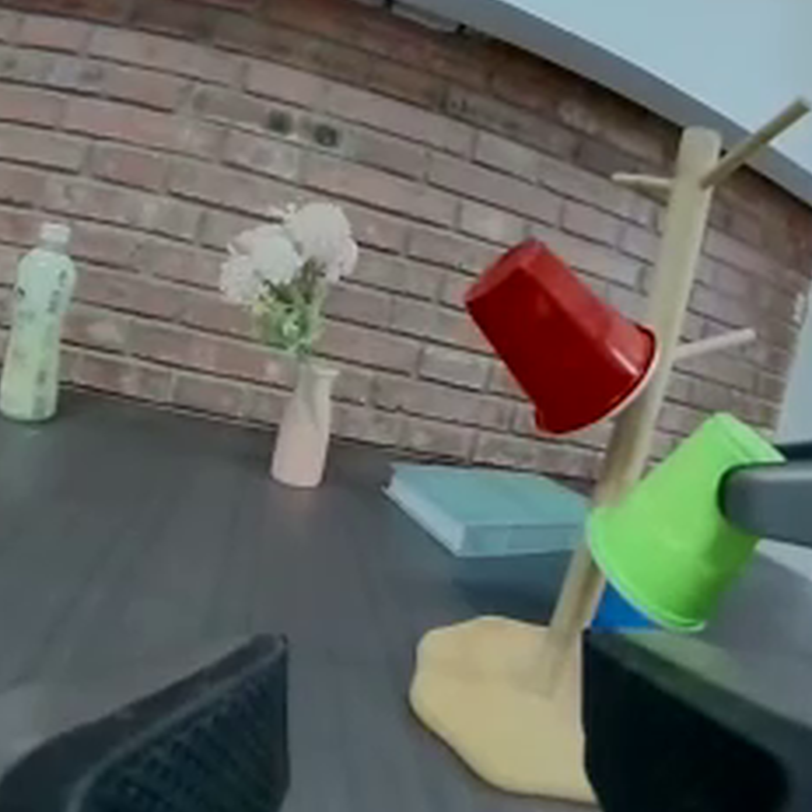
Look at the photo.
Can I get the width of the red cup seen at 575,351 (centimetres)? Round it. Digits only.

5

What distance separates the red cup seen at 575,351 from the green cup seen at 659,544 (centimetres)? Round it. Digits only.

9

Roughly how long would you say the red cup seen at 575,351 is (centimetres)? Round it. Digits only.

8

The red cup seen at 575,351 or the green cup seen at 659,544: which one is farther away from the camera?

red cup

